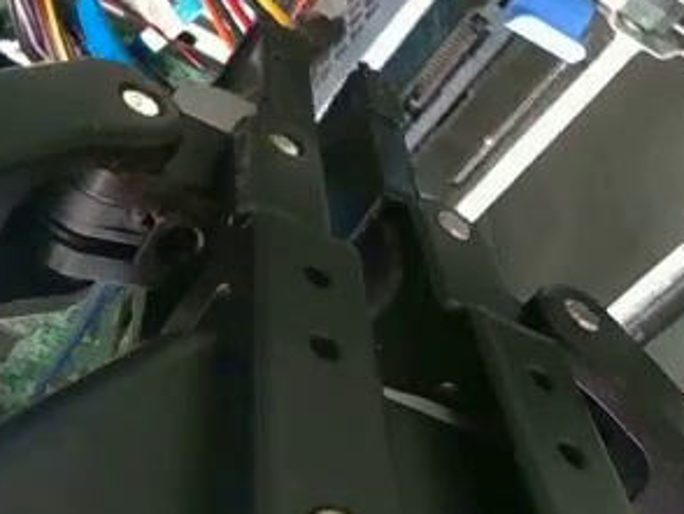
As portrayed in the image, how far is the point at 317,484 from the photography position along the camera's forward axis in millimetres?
69

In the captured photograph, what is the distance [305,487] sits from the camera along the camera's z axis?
0.224ft

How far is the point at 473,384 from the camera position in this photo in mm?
98

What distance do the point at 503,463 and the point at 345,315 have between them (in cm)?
1.9

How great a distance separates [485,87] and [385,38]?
2.4cm

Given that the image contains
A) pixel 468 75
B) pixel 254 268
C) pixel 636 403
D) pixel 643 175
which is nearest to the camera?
pixel 254 268

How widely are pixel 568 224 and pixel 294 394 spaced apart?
0.720 ft

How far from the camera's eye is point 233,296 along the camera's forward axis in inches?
3.50

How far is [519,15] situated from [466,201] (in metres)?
0.052

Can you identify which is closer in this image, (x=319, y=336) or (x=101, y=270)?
(x=319, y=336)

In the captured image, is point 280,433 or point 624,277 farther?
point 624,277

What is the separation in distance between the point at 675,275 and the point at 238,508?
16.7 cm

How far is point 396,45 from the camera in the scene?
0.647ft

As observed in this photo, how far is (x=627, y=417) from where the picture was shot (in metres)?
0.110

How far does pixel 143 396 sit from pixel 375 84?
8.9 centimetres

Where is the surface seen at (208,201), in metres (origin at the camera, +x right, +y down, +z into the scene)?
(-0.016, -0.007, 0.110)

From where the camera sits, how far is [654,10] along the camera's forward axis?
188 mm

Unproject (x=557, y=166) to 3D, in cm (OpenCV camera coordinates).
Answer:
(6.9, -3.0, 30.6)

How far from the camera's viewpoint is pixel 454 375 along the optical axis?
103 mm

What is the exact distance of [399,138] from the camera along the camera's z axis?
145mm

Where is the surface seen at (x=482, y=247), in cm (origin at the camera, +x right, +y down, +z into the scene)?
(1.9, -0.1, 12.9)

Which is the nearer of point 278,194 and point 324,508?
point 324,508

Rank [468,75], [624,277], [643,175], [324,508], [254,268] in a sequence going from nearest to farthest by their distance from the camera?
[324,508] → [254,268] → [468,75] → [624,277] → [643,175]
